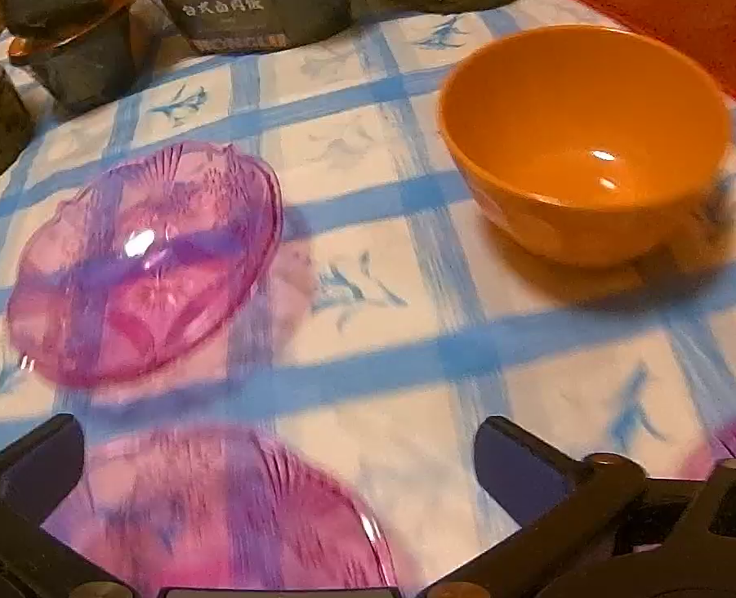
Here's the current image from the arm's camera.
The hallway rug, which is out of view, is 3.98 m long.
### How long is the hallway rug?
3.98 m

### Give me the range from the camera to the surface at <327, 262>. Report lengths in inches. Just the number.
13.6

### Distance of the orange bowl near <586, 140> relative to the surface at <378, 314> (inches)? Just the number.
6.4

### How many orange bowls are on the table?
There is one orange bowl.

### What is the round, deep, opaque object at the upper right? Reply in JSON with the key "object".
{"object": "bowl"}

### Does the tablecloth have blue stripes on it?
Yes, it does.

